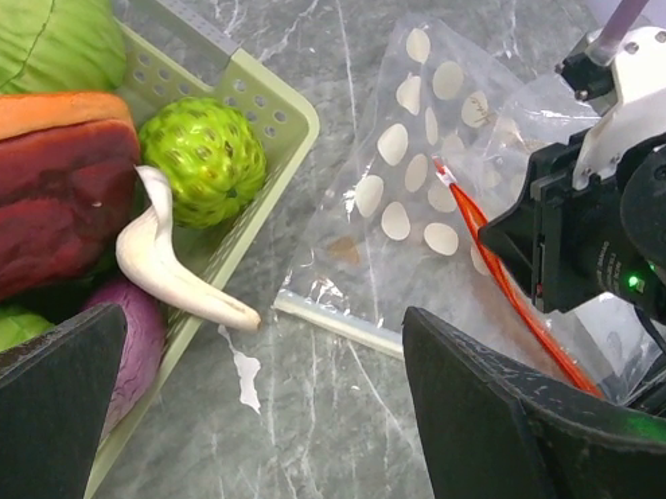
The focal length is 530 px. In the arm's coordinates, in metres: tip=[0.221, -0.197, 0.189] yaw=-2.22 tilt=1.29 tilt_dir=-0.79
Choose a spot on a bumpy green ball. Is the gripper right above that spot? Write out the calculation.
Bumpy green ball: pixel (201, 141)
Where the gripper would land: (156, 395)
Gap right in the image ≈ -0.005 m (measured parallel to the ground, though from here the point appears right of the landing spot)
Gap up in the image ≈ 0.117 m
Image right, in the arm's axes = (cos(yaw), sin(yaw)) = (cos(-2.22), sin(-2.22)) = (-0.605, -0.797)
Image up, in the arm's axes = (-sin(yaw), cos(yaw)) = (0.797, -0.605)
Move = gap right × image right + gap up × image up = -0.005 × (-0.605, -0.797) + 0.117 × (0.797, -0.605) = (0.096, -0.067) m
Target = tip + move = (0.221, -0.197) + (0.096, -0.067) = (0.317, -0.264) m
Length of the move = √(0.096² + (-0.067)²) = 0.117 m
Lined up (within 0.02 m)? 0.117 ≥ 0.02, so no
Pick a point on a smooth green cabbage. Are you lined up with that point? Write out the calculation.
Smooth green cabbage: pixel (28, 24)
Where the gripper would land: (156, 395)
Gap right in the image ≈ -0.093 m
Gap up in the image ≈ 0.147 m
Image right, in the arm's axes = (cos(yaw), sin(yaw)) = (cos(-2.22), sin(-2.22)) = (-0.605, -0.797)
Image up, in the arm's axes = (-sin(yaw), cos(yaw)) = (0.797, -0.605)
Move = gap right × image right + gap up × image up = -0.093 × (-0.605, -0.797) + 0.147 × (0.797, -0.605) = (0.173, -0.015) m
Target = tip + move = (0.221, -0.197) + (0.173, -0.015) = (0.394, -0.212) m
Length of the move = √(0.173² + (-0.015)²) = 0.174 m
Lined up (within 0.02 m)? 0.174 ≥ 0.02, so no
